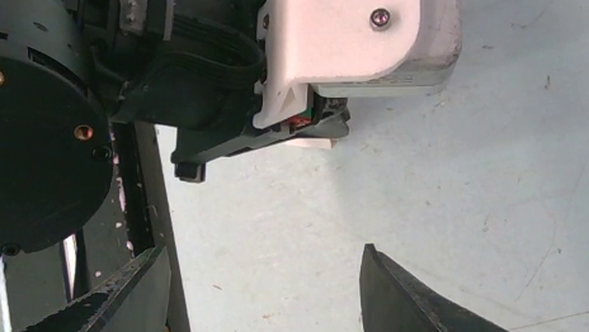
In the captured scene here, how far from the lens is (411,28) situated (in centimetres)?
14.1

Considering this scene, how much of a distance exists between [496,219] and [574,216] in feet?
0.122

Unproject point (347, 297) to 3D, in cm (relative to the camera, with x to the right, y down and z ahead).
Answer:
(3.1, 7.8, 32.0)

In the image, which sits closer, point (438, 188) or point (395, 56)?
point (395, 56)

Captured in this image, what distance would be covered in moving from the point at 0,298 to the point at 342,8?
1.259 feet

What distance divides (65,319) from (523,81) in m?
0.278

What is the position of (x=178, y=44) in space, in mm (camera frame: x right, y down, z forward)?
(-40, -41, 189)

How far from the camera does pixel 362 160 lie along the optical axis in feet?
1.080

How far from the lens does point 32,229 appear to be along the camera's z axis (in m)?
0.129

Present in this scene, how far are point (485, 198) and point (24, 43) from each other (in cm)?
25.1

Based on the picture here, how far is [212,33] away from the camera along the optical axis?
7.65 inches

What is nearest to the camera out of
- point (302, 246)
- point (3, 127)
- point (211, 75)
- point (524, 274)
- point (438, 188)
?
point (3, 127)

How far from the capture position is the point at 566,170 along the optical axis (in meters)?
0.291

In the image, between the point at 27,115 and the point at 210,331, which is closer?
the point at 27,115

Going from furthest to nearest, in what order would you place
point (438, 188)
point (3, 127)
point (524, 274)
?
point (438, 188) > point (524, 274) > point (3, 127)

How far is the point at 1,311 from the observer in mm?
406

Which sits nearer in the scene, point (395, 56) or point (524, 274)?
point (395, 56)

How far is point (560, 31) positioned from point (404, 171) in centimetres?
11.0

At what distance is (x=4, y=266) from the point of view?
1.339ft

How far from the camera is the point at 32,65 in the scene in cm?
10.9

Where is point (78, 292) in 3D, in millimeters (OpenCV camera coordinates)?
(-157, 92, 385)

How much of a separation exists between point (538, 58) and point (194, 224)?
228 mm

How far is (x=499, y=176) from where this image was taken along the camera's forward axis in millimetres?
302
